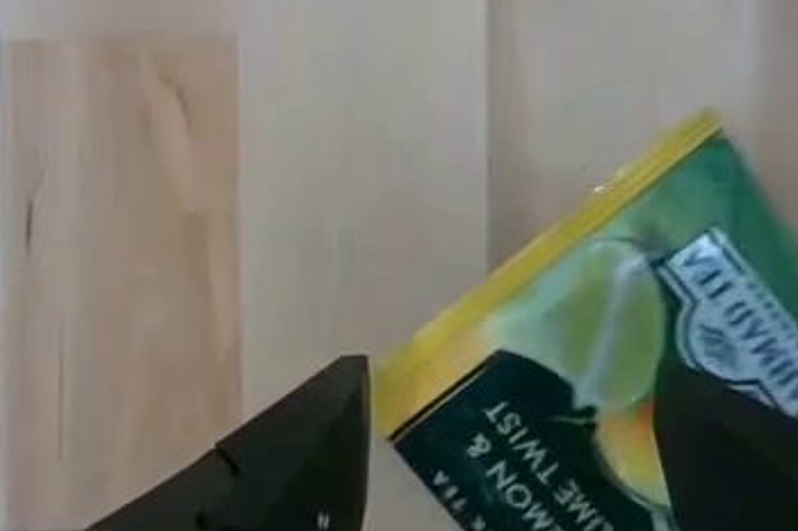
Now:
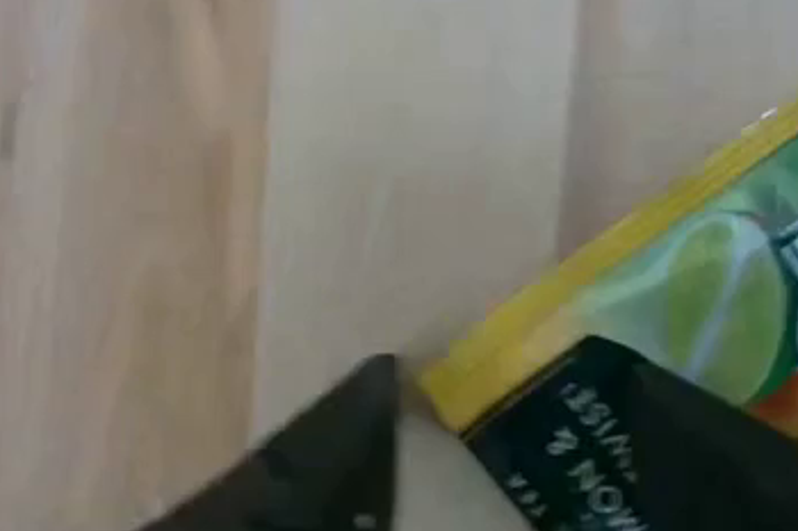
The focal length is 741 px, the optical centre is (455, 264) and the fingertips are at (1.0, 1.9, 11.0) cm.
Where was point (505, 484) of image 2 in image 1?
[429, 482]
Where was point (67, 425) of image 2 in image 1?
[93, 460]
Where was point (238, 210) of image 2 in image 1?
[218, 272]
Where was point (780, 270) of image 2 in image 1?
[658, 286]
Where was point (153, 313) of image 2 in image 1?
[157, 363]
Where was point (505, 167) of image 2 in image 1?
[437, 215]
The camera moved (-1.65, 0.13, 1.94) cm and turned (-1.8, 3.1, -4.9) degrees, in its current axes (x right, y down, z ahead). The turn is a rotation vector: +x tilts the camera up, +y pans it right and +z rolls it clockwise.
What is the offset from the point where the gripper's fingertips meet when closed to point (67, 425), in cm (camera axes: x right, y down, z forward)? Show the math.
Match in image 1: (93, 460)
Lens distortion: small
Without the rotation = (93, 460) rotated by (1.8, -3.1, 4.9) degrees = (30, 407)
Parallax in x = 30 - 67 = -37 px
Pixels from centre = 30 - 455 = -425 px
Depth = (focal length * move right - pixels from centre * move ahead) / parallax = (741 * (-1.65) - (-425) * 1.94) / (-37) = (-1222.65 - (-824.5)) / (-37) = -398.15 / (-37) = 10.8 cm
Right of the camera = (x - centre x) * depth / focal length = (67 - 455) * 10.8 / 741 = -5.7 cm
Down from the camera = (y - centre y) * depth / focal length = (425 - 264) * 10.8 / 741 = 2.3 cm
From the fingertips = (right, down, depth) - fingertips = (-5.7, 2.3, 10.8) - (1.0, 1.9, 11.0) = (-6.7, 0.4, -0.2) cm
Between the fingers? no
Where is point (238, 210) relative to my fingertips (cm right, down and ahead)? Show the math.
Match in image 1: (218, 272)
Lens distortion: small
Without the rotation = (218, 272) rotated by (1.8, -3.1, 4.9) degrees = (174, 226)
Parallax in x = 174 - 238 = -64 px
Pixels from centre = 174 - 455 = -281 px
Depth = (focal length * move right - pixels from centre * move ahead) / parallax = (741 * (-1.65) - (-281) * 1.94) / (-64) = (-1222.65 - (-545.14)) / (-64) = -677.51 / (-64) = 10.6 cm
Right of the camera = (x - centre x) * depth / focal length = (238 - 455) * 10.6 / 741 = -3.1 cm
Down from the camera = (y - centre y) * depth / focal length = (210 - 264) * 10.6 / 741 = -0.8 cm
From the fingertips = (right, down, depth) - fingertips = (-3.1, -0.8, 10.6) - (1.0, 1.9, 11.0) = (-4.1, -2.7, -0.4) cm
Between the fingers? no
